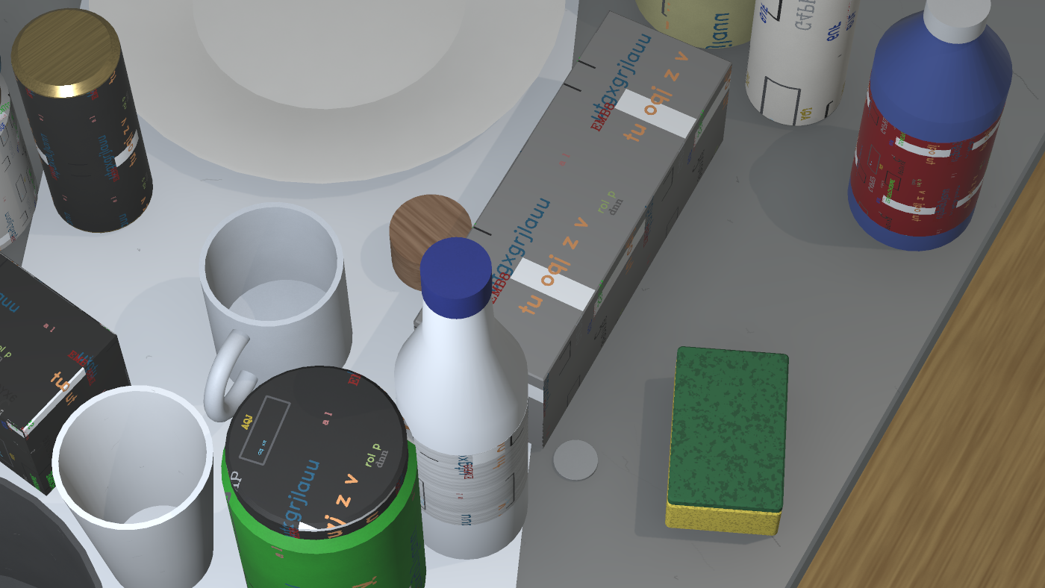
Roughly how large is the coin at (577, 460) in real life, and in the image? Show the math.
True span ≈ 2.2 cm
Edge pixels: (553, 460), (597, 460)
Span in the image = 597 − 553 = 44 px
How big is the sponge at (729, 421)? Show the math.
True span ≈ 9.1 cm
Edge pixels: (722, 531), (734, 349)
Span in the image = √((734 − 722)² + (531 − 349)²) = 182 px
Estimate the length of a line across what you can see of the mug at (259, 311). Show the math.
True span ≈ 7.0 cm
Edge pixels: (208, 313), (348, 308)
Span in the image = √((348 − 208)² + (313 − 308)²) = 140 px
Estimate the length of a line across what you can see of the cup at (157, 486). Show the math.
True span ≈ 7.0 cm
Edge pixels: (56, 486), (213, 486)
Span in the image = 213 − 56 = 157 px
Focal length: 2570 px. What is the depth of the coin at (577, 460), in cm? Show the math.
Distance from the camera = focal length × true span / span in the image = 2570 × 2.2 / 44 = 128.5 cm
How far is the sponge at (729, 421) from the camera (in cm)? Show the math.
Distance from the camera = focal length × true span / span in the image = 2570 × 9.1 / 182 = 128.5 cm
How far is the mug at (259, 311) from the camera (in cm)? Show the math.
Distance from the camera = focal length × true span / span in the image = 2570 × 7.0 / 140 = 128.5 cm
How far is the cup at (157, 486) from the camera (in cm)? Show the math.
Distance from the camera = focal length × true span / span in the image = 2570 × 7.0 / 157 = 114.6 cm
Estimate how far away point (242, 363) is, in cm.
127.7
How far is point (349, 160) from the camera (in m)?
1.356
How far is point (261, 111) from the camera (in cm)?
138.0
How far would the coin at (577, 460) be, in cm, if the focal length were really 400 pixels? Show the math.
Distance from the camera = focal length × true span / span in the image = 400 × 2.2 / 44 = 20.0 cm
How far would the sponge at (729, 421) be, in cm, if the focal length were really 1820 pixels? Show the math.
Distance from the camera = focal length × true span / span in the image = 1820 × 9.1 / 182 = 91.0 cm
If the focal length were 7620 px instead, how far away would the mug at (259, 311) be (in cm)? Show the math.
Distance from the camera = focal length × true span / span in the image = 7620 × 7.0 / 140 = 381.0 cm
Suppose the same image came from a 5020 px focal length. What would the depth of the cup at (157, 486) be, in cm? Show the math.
Distance from the camera = focal length × true span / span in the image = 5020 × 7.0 / 157 = 223.8 cm
